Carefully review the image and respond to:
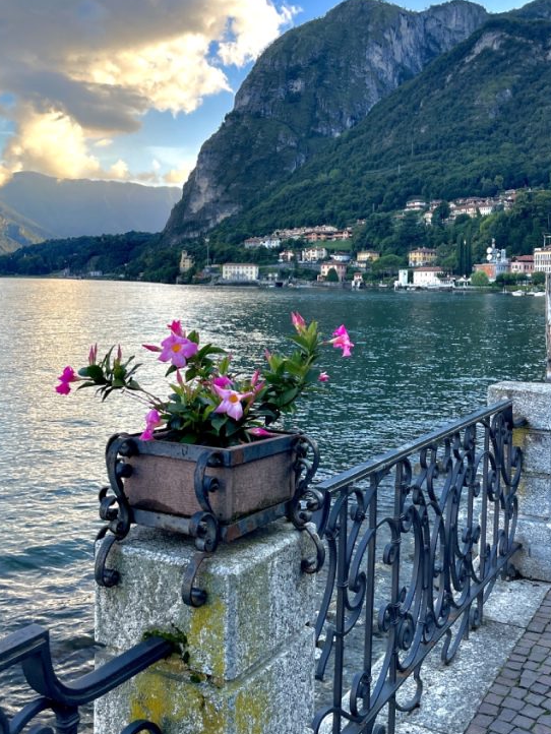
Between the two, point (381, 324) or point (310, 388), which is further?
point (381, 324)

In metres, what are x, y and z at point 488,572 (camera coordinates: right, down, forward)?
(1.43, 1.38, 4.85)

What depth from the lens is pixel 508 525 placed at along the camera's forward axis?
17.2 feet

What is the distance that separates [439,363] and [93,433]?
20571mm

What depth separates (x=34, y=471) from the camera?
58.7ft

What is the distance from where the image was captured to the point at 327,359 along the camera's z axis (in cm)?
3938

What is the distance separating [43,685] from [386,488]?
45.4 feet

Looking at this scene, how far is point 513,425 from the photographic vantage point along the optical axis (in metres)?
5.21

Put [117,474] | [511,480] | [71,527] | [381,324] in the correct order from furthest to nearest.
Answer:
[381,324], [71,527], [511,480], [117,474]

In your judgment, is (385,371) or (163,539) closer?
(163,539)

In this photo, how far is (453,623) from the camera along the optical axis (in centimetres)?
437

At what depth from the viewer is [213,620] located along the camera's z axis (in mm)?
1811

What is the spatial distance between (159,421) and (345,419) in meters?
21.8

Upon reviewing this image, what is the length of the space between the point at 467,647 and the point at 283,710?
275 centimetres

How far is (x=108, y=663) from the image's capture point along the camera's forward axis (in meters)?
1.79

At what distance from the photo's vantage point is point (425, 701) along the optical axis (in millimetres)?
3889

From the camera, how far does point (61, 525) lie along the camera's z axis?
14003mm

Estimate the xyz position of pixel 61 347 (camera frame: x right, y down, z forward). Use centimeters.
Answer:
(-1367, -128, 4642)

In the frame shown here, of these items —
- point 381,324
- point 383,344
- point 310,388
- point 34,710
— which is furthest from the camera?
point 381,324

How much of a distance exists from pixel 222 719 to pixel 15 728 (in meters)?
0.58

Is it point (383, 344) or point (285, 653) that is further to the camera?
point (383, 344)

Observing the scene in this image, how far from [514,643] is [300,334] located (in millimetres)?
3195

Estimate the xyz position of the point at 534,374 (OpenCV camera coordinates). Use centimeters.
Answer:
(1222, 37, 3352)
